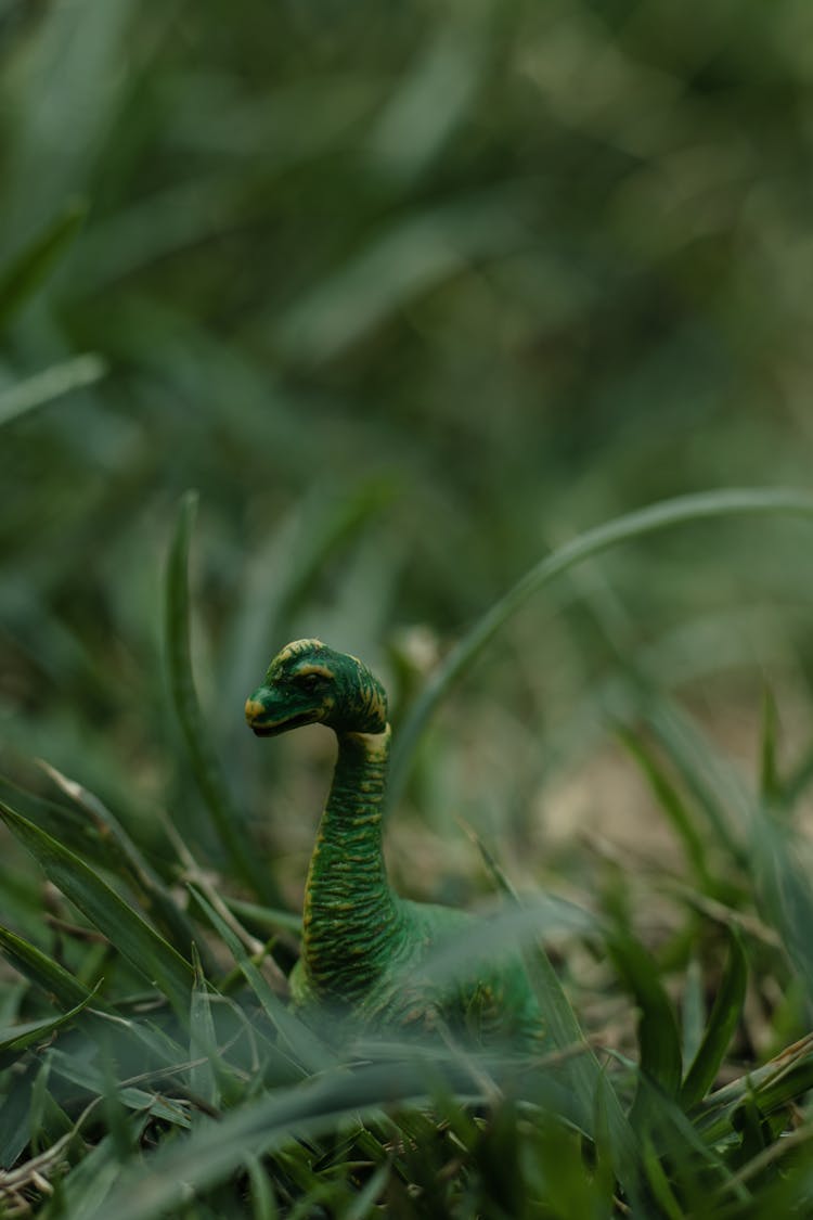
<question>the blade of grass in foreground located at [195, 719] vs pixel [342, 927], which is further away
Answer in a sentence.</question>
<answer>Comparing how far the blade of grass in foreground located at [195, 719] and pixel [342, 927] are from the camera, the farther is the blade of grass in foreground located at [195, 719].</answer>
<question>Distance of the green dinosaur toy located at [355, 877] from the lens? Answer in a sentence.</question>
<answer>The depth of the green dinosaur toy located at [355, 877] is 20.4cm.</answer>
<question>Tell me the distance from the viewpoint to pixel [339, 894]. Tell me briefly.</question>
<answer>Pixel [339, 894] sits 20.3cm from the camera.</answer>
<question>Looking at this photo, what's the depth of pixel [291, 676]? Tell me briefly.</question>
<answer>The estimated depth of pixel [291, 676] from the camera is 19.9cm.</answer>
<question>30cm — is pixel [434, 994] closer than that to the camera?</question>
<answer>yes</answer>
